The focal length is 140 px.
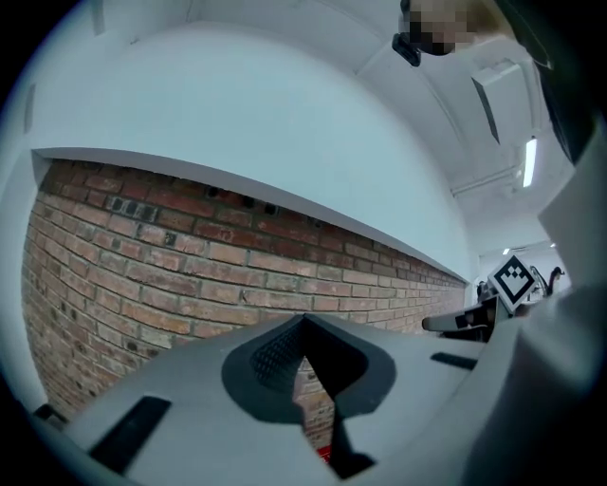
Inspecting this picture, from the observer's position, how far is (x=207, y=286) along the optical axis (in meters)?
0.35

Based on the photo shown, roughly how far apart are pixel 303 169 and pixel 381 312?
28.85 inches

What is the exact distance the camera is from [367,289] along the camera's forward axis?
0.61 metres

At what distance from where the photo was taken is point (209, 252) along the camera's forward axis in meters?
0.36

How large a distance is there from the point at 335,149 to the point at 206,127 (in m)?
0.40

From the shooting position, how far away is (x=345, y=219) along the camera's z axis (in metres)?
0.44

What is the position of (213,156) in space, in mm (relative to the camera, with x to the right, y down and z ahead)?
(-205, -200, 266)

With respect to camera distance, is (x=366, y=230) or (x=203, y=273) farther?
(x=366, y=230)

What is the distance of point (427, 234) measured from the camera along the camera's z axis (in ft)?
2.34

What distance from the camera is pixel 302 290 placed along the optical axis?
0.47m

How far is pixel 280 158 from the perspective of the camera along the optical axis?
339 mm

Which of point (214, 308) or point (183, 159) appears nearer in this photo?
point (183, 159)

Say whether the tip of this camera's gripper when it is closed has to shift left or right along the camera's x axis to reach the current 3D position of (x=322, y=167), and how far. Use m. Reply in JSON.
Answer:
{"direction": "right", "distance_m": 0.050}

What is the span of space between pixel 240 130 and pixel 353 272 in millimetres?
630

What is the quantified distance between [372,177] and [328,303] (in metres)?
0.52

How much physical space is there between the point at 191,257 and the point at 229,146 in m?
0.31

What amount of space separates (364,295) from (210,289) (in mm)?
599

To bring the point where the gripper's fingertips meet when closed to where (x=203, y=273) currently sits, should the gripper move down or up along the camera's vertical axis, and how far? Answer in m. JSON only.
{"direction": "down", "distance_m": 0.032}

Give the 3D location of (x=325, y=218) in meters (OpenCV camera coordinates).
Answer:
(0.073, -0.082, 0.466)

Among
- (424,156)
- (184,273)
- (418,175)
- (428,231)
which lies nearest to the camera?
(184,273)

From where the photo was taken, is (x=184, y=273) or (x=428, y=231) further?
(x=428, y=231)

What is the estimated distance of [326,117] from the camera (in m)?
0.46

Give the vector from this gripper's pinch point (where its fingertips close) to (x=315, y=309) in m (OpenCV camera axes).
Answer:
(0.034, 0.183, 0.371)

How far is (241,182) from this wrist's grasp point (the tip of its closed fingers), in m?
0.33

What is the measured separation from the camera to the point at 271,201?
40.3 cm

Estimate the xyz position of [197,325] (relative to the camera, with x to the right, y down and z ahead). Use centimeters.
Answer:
(-29.8, 23.0, 31.7)

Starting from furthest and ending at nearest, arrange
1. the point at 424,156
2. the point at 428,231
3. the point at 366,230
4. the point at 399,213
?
the point at 424,156
the point at 428,231
the point at 399,213
the point at 366,230
